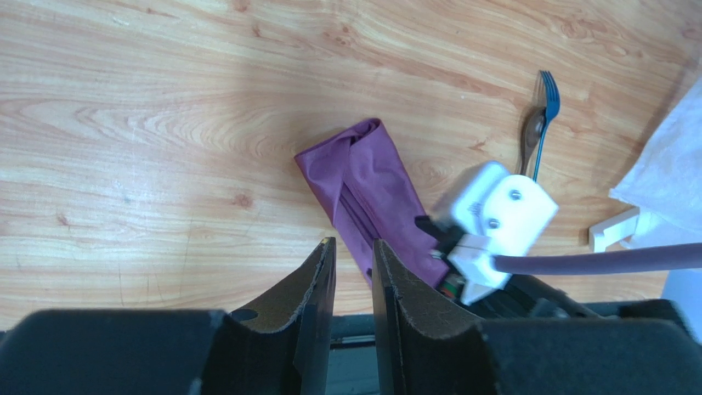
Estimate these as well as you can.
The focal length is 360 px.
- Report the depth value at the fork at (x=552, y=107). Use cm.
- Roughly 41.6 centimetres
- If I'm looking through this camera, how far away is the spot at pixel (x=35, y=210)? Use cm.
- Roughly 25.8 centimetres
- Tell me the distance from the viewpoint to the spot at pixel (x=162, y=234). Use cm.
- Roughly 29.6 centimetres
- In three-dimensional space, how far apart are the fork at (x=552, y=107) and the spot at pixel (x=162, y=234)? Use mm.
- Roughly 433 millimetres
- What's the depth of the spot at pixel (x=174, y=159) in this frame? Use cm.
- Roughly 28.7 centimetres
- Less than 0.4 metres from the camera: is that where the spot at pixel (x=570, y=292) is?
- No
